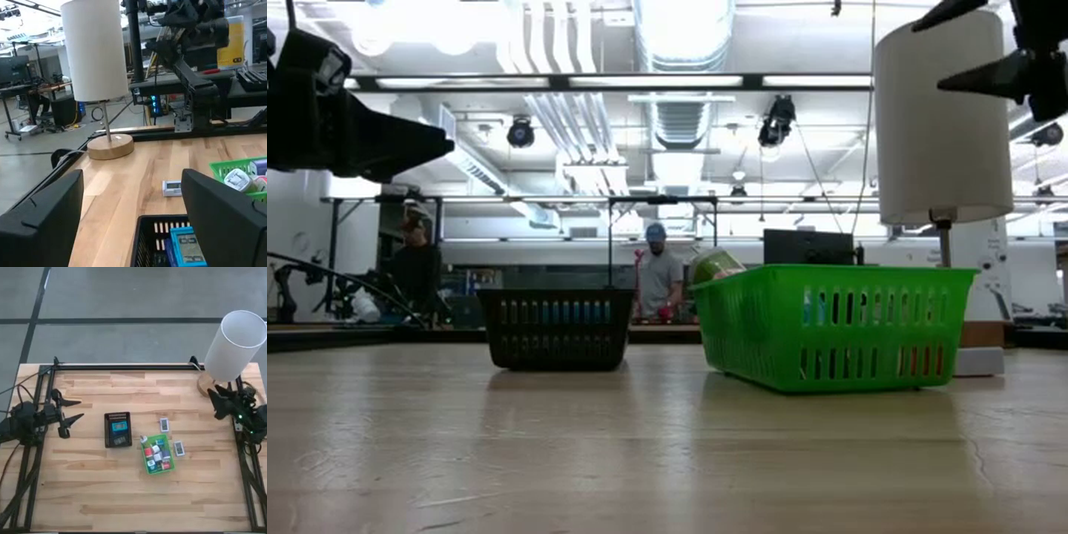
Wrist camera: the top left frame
Suppose you drive the end effector forward by 7.2cm. Would you still come up short of the black tray at (154, 234)?
Options: No | Yes
Answer: Yes
on the wrist cam picture how far up or down is the black tray at (154, 234) from where the fingers aim
Options: up 17.0cm | down 17.0cm
Answer: down 17.0cm
How far across, left or right, is the black tray at (154, 234) from the jaws?
Options: right 4.4cm | left 4.4cm
Answer: right 4.4cm
